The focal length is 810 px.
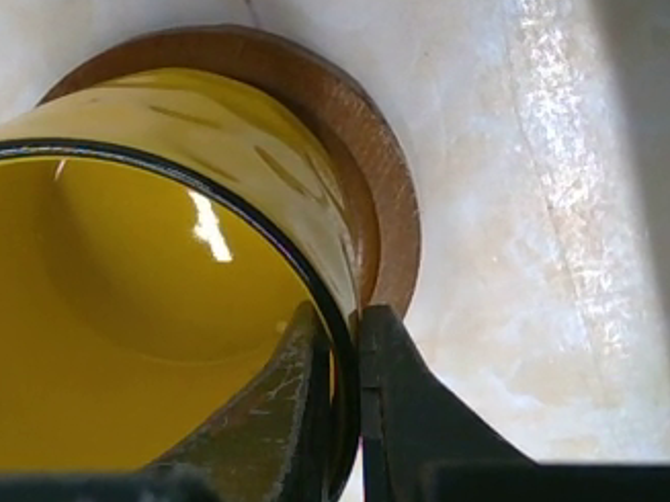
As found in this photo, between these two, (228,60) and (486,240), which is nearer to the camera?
(228,60)

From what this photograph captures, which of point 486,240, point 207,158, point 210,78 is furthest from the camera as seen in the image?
point 486,240

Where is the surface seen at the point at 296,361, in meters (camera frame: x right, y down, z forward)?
(-0.005, 0.015, 0.110)

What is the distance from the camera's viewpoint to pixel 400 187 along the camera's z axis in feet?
0.680

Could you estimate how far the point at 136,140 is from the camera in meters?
0.125

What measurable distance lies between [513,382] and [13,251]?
13.9 cm

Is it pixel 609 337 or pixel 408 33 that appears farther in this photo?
pixel 609 337

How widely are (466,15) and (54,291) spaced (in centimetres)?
11.9

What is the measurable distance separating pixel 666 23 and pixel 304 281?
0.127 meters

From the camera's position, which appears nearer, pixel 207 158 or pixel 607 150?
pixel 207 158

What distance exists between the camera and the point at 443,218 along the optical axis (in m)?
0.215

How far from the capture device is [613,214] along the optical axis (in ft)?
0.700

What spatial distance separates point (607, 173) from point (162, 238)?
11.6cm

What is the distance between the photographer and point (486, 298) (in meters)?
0.224

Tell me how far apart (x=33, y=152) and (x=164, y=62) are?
84 millimetres

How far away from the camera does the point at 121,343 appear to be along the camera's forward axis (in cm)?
20.0

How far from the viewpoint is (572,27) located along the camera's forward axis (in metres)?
0.195

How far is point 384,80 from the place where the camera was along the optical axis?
202 millimetres

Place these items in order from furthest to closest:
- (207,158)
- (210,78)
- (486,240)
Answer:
(486,240) → (210,78) → (207,158)

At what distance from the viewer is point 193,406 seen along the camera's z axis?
192mm

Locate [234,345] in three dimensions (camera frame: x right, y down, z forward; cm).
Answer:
(-2.5, 2.3, 20.4)

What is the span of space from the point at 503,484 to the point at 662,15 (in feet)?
0.619

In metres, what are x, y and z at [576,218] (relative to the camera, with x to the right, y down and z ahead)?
(0.065, -0.009, 0.214)
